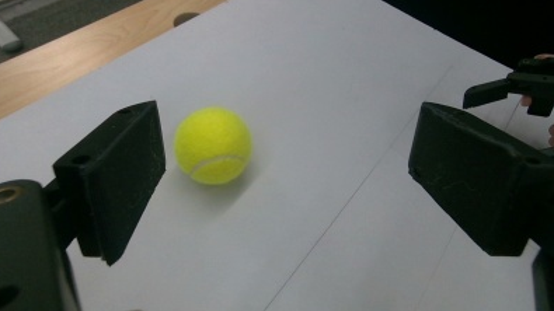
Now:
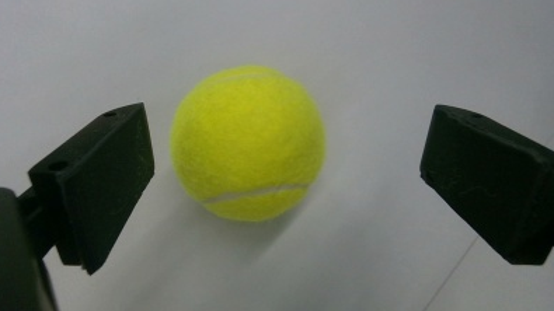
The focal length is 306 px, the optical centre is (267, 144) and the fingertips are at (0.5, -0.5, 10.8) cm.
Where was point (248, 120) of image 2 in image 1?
[209, 126]
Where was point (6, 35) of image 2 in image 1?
[78, 108]
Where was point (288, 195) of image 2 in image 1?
[231, 162]
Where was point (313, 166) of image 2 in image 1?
[242, 147]
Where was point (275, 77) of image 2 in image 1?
[221, 109]
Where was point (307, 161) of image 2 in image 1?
[239, 144]
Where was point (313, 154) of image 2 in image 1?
[242, 142]
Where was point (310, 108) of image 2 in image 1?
[239, 122]
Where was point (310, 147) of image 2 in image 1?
[240, 139]
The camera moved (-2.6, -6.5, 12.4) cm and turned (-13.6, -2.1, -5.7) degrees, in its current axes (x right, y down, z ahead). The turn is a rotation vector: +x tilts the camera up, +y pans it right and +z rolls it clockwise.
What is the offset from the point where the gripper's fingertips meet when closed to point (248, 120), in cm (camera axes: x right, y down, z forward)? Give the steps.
Same point in image 1: (209, 126)
Lens distortion: small
With the camera's turn undone = (209, 126) rotated by (13.6, 2.1, 5.7) degrees = (224, 46)
Parallax in y = 46 - 120 = -74 px
Pixels from centre = 46 - 144 = -98 px
Depth = (focal length * move down - pixels from centre * move ahead) / parallax = (306 * (-6.5) - (-98) * 12.4) / (-74) = (-1989 - (-1215.2)) / (-74) = -773.8 / (-74) = 10.5 cm
Right of the camera = (x - centre x) * depth / focal length = (248 - 267) * 10.5 / 306 = -0.7 cm
Down from the camera = (y - centre y) * depth / focal length = (120 - 144) * 10.5 / 306 = -0.8 cm
From the fingertips = (right, down, depth) - fingertips = (-0.7, -0.8, 10.5) - (0.5, -0.5, 10.8) = (-1.2, -0.3, -0.3) cm
If I closed now, would that point be between the fingertips? yes
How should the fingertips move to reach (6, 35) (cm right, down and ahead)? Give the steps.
Same point in image 1: (78, 108)
Lens distortion: small
With the camera's turn undone = (78, 108) rotated by (13.6, 2.1, 5.7) degrees = (90, 13)
Parallax in x = 90 - 6 = 84 px
Pixels from centre = 90 - 267 = -177 px
Depth = (focal length * move right - pixels from centre * move ahead) / parallax = (306 * (-2.6) - (-177) * 12.4) / 84 = (-795.6 - (-2194.8)) / 84 = 1399.2 / 84 = 16.7 cm
Right of the camera: about -14.5 cm
Down from the camera: about -6.0 cm
From the fingertips = (right, down, depth) - fingertips = (-14.5, -6.0, 16.7) - (0.5, -0.5, 10.8) = (-15.0, -5.5, 5.9) cm
If I closed now, would that point be between the fingertips? no
